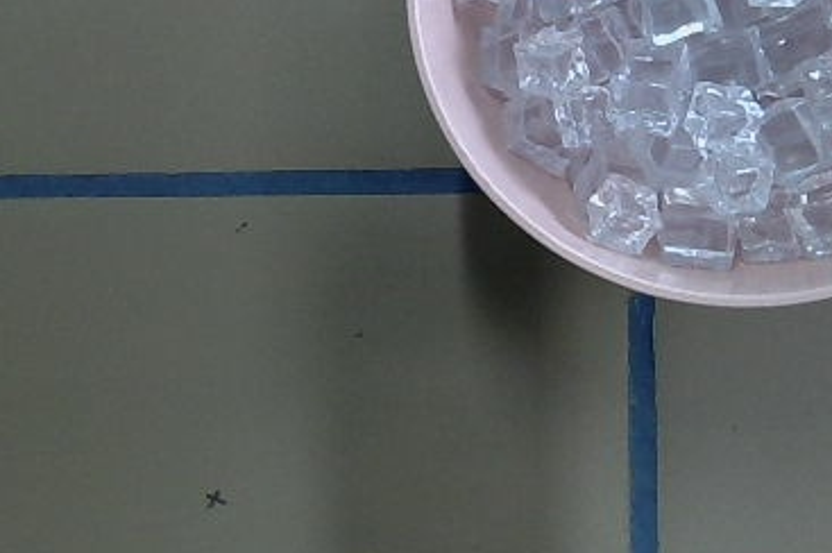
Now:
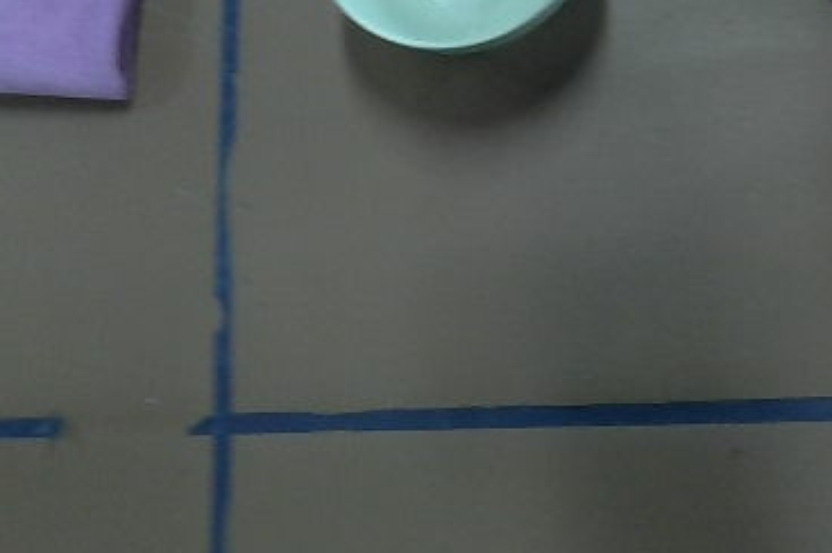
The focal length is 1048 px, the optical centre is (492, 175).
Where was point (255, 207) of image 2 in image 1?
out of view
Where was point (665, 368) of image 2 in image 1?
[182, 137]
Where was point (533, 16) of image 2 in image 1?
out of view
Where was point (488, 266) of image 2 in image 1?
[10, 23]
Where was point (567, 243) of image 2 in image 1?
[95, 1]
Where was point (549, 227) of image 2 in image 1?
out of view
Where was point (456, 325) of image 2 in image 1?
out of view
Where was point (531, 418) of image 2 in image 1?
[38, 187]
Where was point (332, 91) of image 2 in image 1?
out of view
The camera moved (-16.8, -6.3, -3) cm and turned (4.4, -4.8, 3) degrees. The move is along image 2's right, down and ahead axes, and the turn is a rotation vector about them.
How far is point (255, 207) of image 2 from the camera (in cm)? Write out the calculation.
In image 1: out of view, so can't triangulate
Depth by eye ≈ 52.9 cm
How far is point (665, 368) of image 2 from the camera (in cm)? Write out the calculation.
In image 1: (182, 137)
Lens distortion: small
Without the rotation = (182, 137) rotated by (-4.4, 4.8, -3) degrees = (276, 231)
Shift in x = 276 − 665 = -389 px
Pixels from centre = 276 − 492 = -216 px
Depth = (focal length × move right − pixels from centre × move ahead) ÷ shift = (1048 × (-16.8) − (-216) × (-3)) ÷ (-389) = (-17606.4 − 648) ÷ (-389) = -18254.4 ÷ (-389) = 46.9 cm
